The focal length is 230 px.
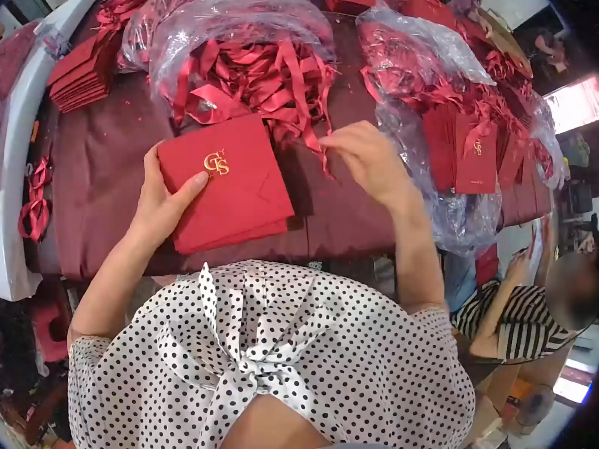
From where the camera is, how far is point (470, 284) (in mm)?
654

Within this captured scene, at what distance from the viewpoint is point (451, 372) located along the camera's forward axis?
5.63 inches

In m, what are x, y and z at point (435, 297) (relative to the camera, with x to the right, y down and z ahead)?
(0.216, 0.112, 0.301)

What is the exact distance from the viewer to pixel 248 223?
257 millimetres

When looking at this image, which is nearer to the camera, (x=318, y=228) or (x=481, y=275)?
(x=318, y=228)

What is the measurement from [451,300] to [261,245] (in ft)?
2.50

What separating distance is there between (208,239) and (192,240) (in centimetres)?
1.9

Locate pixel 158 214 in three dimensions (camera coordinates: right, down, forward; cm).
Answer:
(-15.0, -1.1, 21.1)

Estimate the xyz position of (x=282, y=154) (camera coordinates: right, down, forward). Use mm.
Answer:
(-24, -100, 319)

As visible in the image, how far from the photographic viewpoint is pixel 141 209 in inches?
8.29

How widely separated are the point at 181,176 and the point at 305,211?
17.3cm

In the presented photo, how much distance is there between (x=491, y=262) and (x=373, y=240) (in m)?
0.70

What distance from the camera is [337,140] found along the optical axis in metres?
0.27

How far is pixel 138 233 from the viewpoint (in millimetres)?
202

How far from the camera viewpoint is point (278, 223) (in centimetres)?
26.9

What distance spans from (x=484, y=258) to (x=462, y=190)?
558 millimetres

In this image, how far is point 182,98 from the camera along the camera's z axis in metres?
0.24

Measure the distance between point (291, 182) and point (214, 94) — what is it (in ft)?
0.53

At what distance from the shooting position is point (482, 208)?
38.6cm
